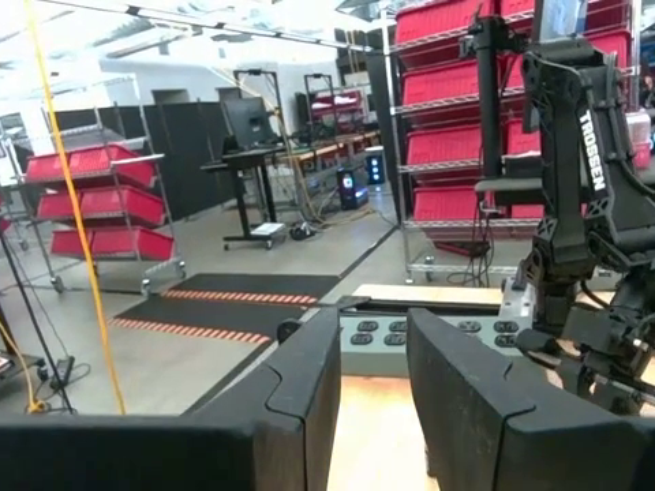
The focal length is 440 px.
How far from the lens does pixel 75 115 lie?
4.436 metres

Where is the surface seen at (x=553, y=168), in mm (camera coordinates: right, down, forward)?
(298, -102, 573)

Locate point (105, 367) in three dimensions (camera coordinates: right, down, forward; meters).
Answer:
(-1.360, 0.751, 2.729)

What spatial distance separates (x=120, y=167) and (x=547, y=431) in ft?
13.626

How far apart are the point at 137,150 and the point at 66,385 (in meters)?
2.203

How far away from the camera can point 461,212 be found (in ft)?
9.103

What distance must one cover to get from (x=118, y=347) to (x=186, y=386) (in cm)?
91.1

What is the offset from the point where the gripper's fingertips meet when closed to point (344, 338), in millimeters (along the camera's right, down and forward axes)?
(14, 126, 582)

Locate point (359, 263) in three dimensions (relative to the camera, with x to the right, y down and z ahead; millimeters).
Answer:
(282, 161, 3848)

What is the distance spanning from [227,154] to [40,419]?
485.8 centimetres

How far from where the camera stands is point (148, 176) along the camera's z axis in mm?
3939

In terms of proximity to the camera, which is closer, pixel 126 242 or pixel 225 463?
pixel 225 463

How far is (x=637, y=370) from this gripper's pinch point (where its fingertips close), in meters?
0.428

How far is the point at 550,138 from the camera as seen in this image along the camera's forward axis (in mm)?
564

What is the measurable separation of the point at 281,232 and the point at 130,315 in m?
2.080

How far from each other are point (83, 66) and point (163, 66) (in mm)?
865

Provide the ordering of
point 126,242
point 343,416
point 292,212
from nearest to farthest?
point 343,416
point 126,242
point 292,212

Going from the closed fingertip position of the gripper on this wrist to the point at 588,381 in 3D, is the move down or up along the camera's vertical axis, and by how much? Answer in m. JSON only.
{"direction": "down", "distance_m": 0.120}

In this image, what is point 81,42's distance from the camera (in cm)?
518.0

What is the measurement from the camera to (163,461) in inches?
1.38

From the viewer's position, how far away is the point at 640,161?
3.451 ft

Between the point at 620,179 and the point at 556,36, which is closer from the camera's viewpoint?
the point at 620,179

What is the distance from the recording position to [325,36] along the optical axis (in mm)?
5809

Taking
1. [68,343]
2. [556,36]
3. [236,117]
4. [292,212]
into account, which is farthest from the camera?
[292,212]

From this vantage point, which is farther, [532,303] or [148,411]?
[148,411]

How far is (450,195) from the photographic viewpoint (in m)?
2.824

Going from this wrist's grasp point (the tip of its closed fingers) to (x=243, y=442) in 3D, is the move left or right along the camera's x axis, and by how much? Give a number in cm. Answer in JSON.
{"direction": "left", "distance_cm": 2.0}
